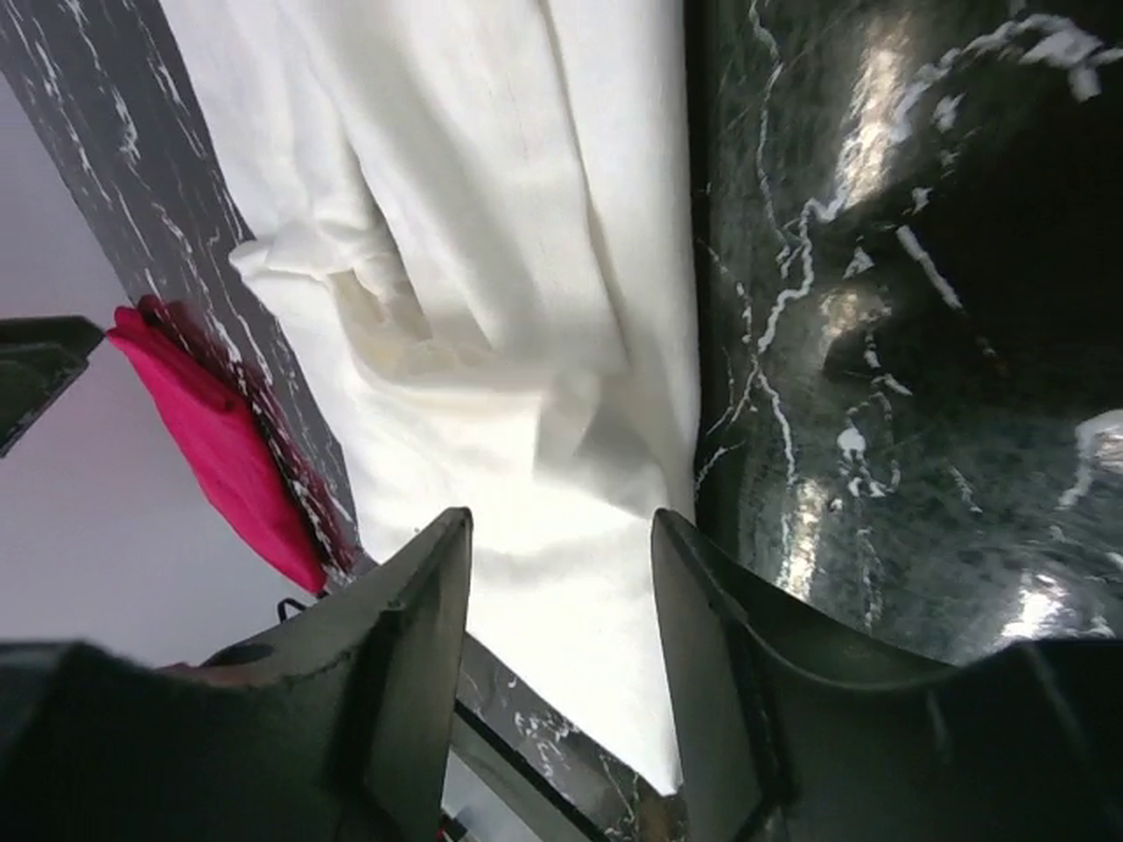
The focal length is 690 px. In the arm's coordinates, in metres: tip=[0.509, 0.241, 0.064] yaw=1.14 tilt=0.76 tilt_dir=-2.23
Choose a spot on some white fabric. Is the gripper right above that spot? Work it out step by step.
White fabric: pixel (458, 174)
Where the gripper would land: (685, 416)
Offset right in the picture ~ -0.069 m
Offset up in the picture ~ 0.047 m
Picture right, in the arm's axes = (cos(yaw), sin(yaw)) = (cos(1.14), sin(1.14)) = (0.418, 0.909)
Picture up, in the arm's axes = (-sin(yaw), cos(yaw)) = (-0.909, 0.418)
Move = offset right * picture right + offset up * picture up = -0.069 * (0.418, 0.909) + 0.047 * (-0.909, 0.418) = (-0.072, -0.043) m
New position = tip + move = (0.509, 0.241) + (-0.072, -0.043) = (0.437, 0.198) m
Length of the move = sqrt((-0.072)**2 + (-0.043)**2) = 0.084 m
Lined up (within 0.02 m)? 0.084 >= 0.02, so no
